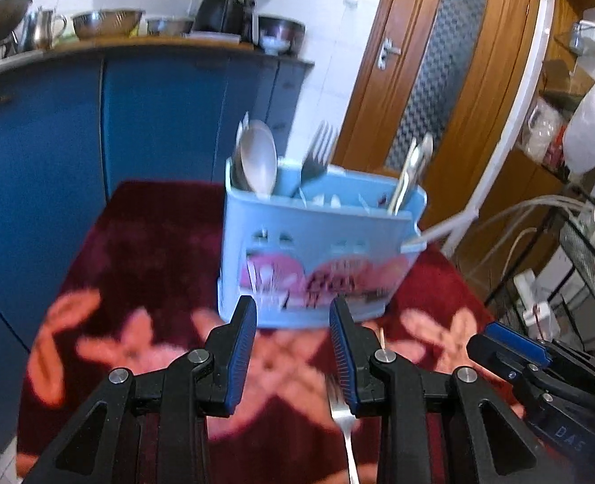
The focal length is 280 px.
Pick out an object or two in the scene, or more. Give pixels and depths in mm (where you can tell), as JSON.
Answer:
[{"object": "wooden door", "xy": [445, 70], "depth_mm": 1106}, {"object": "metal jug", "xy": [44, 27]}]

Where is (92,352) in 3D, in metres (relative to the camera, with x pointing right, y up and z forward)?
(-0.177, -0.097, 0.175)

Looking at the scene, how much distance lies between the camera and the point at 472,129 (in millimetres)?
1210

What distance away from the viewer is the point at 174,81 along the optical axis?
571mm

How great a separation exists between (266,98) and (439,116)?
943mm

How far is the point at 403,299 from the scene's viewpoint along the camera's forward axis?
340mm

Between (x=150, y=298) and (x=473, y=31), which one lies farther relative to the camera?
(x=473, y=31)

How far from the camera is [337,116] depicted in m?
1.464

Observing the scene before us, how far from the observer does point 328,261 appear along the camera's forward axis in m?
0.218

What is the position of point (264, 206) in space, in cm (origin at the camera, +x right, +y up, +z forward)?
(-2.2, 2.4, 18.2)

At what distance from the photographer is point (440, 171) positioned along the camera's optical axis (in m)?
1.410

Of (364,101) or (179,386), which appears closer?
(179,386)

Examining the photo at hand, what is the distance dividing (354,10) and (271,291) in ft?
5.207

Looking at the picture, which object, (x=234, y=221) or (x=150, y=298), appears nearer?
(x=234, y=221)

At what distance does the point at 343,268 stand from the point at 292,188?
3.30 inches

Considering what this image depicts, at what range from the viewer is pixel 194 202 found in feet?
1.309

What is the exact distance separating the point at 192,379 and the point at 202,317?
19.1 cm

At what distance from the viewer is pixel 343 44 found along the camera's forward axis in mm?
1219
